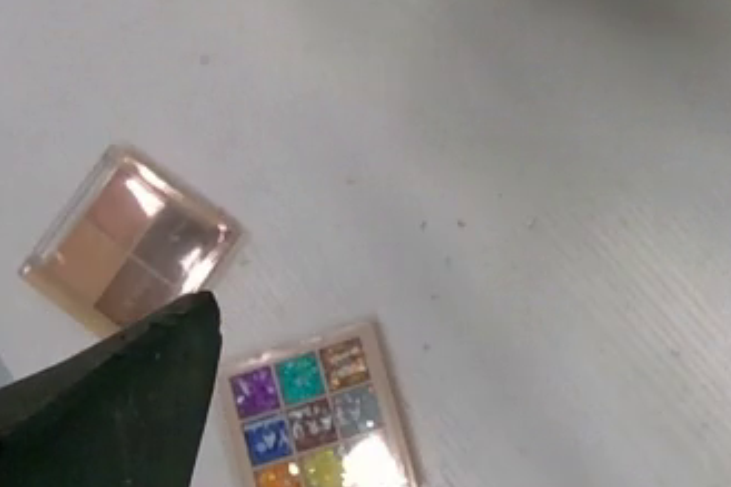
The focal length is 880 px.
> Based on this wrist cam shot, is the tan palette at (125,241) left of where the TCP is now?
Yes.
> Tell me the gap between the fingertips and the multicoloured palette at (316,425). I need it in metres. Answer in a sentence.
I estimate 0.223 m.
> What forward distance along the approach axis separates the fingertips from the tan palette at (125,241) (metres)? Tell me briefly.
Still 0.144 m.
